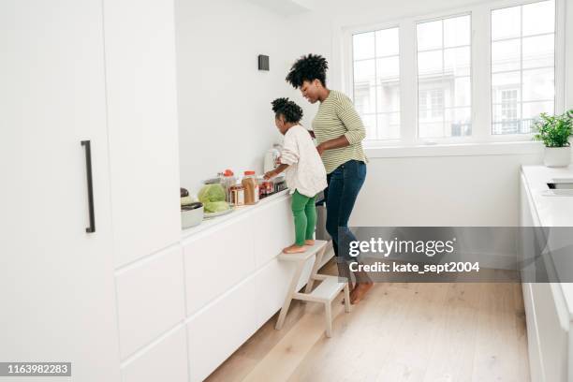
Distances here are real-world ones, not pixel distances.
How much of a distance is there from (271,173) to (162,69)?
1130 millimetres

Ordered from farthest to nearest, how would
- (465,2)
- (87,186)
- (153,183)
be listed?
1. (465,2)
2. (153,183)
3. (87,186)

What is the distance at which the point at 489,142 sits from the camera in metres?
3.43

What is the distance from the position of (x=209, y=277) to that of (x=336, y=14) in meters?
2.69

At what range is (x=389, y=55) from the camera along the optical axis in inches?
147

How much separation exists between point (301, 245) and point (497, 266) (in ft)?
5.69

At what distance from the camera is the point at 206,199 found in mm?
2266

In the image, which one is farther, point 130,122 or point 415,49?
point 415,49

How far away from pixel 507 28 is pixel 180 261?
2.95 m

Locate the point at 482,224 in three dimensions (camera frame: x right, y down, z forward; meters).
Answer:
(1.52, 0.26, 3.49)

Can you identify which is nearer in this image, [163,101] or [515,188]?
[163,101]

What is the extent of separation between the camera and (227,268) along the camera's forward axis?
2.16 metres

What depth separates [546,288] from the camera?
1186 mm

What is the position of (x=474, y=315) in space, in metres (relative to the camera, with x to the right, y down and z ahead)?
(1.12, 0.74, 2.70)

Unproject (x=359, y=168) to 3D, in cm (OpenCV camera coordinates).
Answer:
(47, -15, 286)

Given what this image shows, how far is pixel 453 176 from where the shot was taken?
349 centimetres

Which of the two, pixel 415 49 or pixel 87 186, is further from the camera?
pixel 415 49

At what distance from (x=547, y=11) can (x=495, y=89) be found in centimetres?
61

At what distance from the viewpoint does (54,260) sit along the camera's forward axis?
125 cm

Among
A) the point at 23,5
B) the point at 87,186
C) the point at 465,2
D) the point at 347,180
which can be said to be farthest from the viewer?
the point at 465,2

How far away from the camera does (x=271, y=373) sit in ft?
6.98

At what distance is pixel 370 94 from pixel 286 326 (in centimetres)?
215

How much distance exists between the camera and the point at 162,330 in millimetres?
1711
